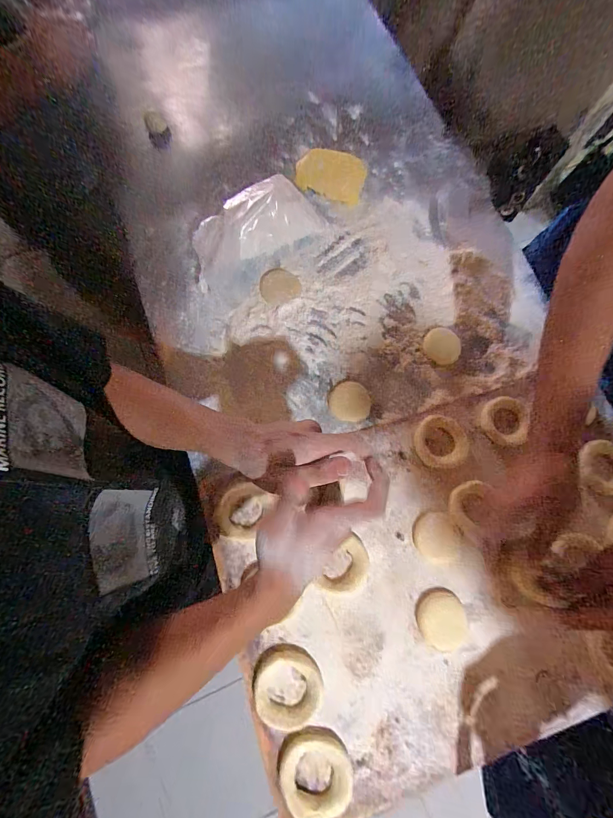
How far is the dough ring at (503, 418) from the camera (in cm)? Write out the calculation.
Edges: (478, 420), (528, 420)
True size ≈ 7.5 cm
Size in the image = 528 − 478 = 50 px
Focal length ≈ 340 px
Depth = focal length × true size / size in the image = 340 × 7.5 / 50 = 51.0 cm
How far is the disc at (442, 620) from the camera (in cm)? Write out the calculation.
Edges: (441, 587), (441, 652)
True size ≈ 8.4 cm
Size in the image = 652 − 587 = 65 px
Depth = focal length × true size / size in the image = 340 × 8.4 / 65 = 43.9 cm
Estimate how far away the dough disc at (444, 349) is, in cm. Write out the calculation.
Edges: (441, 326), (441, 366)
True size ≈ 6.5 cm
Size in the image = 366 − 326 = 40 px
Depth = focal length × true size / size in the image = 340 × 6.5 / 40 = 55.2 cm
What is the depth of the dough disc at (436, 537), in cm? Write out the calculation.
Edges: (436, 511), (436, 562)
True size ≈ 7.1 cm
Size in the image = 562 − 511 = 51 px
Depth = focal length × true size / size in the image = 340 × 7.1 / 51 = 47.3 cm
